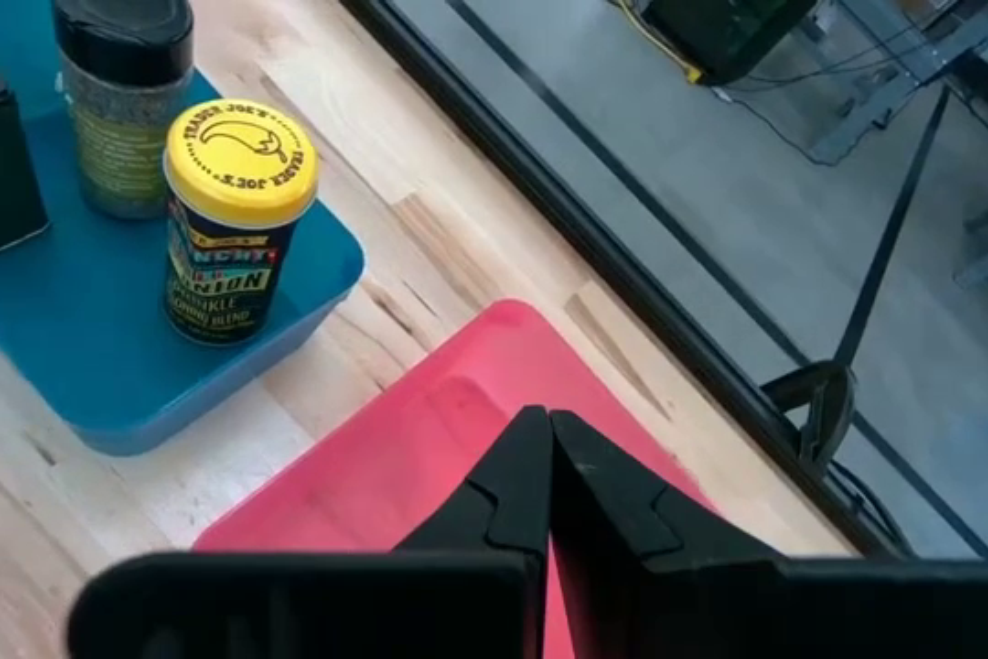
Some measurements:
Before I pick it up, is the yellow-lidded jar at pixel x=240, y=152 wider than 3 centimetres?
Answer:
yes
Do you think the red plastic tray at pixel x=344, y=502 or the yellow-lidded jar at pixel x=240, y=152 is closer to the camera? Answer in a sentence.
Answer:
Between the red plastic tray at pixel x=344, y=502 and the yellow-lidded jar at pixel x=240, y=152, the lens is nearest to the yellow-lidded jar.
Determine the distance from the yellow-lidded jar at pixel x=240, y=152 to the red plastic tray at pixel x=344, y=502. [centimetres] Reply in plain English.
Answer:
Straight-line distance, the yellow-lidded jar at pixel x=240, y=152 to the red plastic tray at pixel x=344, y=502: 15.9 centimetres.
